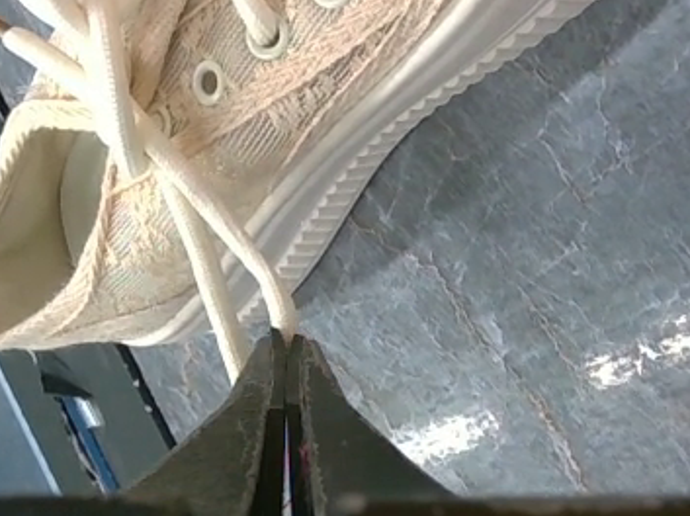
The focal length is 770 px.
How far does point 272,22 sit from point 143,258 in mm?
61

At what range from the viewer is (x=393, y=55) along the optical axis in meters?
0.138

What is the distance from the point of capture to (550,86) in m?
0.170

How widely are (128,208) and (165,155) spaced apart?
24mm

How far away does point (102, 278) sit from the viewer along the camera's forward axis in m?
0.172

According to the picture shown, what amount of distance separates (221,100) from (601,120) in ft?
0.262

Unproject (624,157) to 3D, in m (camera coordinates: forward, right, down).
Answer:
(0.164, 0.059, -0.021)

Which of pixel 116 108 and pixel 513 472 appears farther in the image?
pixel 513 472

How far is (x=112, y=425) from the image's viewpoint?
0.340m

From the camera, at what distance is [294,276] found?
221mm

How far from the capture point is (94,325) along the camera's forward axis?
189 mm

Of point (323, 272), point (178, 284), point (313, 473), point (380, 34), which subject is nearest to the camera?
point (313, 473)

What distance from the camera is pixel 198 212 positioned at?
0.494 ft

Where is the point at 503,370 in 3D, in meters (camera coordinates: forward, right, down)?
(0.198, 0.040, 0.029)

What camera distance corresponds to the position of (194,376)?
290mm

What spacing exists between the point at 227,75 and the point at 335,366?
116 mm

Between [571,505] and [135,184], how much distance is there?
14.0 centimetres

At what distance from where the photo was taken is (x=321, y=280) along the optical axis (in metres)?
0.231

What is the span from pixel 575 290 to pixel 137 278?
10.1cm

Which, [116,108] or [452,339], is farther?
[452,339]

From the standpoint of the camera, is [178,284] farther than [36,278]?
No

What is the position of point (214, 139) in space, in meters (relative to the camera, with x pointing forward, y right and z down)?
(0.149, -0.026, -0.023)

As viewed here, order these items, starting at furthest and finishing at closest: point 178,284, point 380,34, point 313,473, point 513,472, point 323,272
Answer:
1. point 323,272
2. point 513,472
3. point 178,284
4. point 380,34
5. point 313,473
